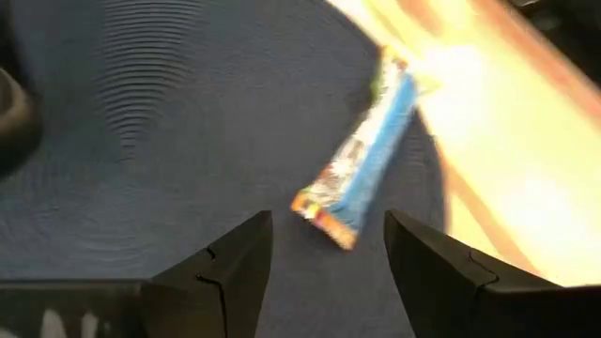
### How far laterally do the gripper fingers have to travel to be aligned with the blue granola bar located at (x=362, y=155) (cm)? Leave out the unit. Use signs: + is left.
-2.3

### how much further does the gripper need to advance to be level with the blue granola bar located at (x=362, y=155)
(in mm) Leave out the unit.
69

